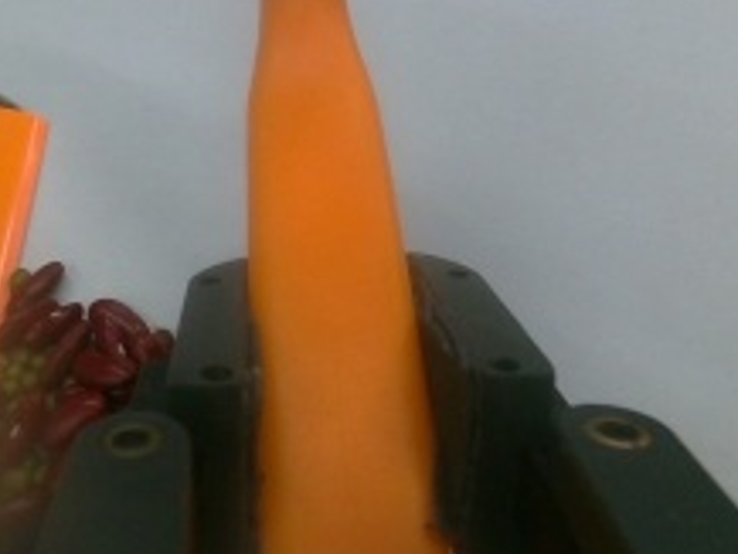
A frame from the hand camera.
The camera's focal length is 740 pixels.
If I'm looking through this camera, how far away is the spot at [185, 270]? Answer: I'd estimate 17.4 centimeters.
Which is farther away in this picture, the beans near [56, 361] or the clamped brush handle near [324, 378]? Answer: The beans, it's more distant.
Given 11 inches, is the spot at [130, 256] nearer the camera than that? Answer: Yes
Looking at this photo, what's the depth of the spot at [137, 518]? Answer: That's 5.8 centimeters.
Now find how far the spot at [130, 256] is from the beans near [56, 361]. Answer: 3.4 centimeters
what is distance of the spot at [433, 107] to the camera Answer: It's 21.8 centimeters away.
